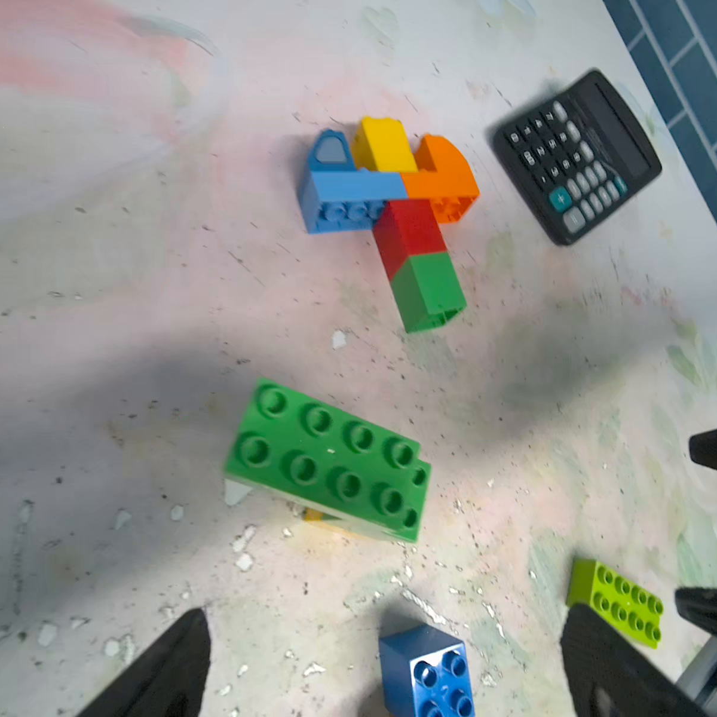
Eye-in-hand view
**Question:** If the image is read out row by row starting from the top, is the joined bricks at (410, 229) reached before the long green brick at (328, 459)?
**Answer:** yes

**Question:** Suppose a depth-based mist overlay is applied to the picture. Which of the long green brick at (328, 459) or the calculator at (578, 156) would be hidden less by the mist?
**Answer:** the long green brick

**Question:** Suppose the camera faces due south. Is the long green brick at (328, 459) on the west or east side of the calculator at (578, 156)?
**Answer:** east

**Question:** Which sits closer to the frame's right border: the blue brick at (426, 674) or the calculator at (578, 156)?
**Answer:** the calculator

